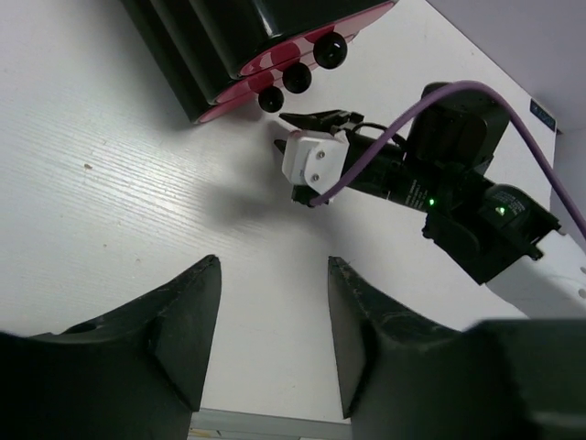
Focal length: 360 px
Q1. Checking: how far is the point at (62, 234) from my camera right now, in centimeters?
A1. 33.7 centimeters or so.

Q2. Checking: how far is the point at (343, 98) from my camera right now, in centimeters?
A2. 51.8 centimeters or so.

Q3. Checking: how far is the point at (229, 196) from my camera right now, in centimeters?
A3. 42.1 centimeters or so.

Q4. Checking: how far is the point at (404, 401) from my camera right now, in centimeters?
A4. 5.8 centimeters or so.

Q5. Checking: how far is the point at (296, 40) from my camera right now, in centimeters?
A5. 27.8 centimeters or so.

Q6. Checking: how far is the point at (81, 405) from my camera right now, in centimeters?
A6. 5.5 centimeters or so.

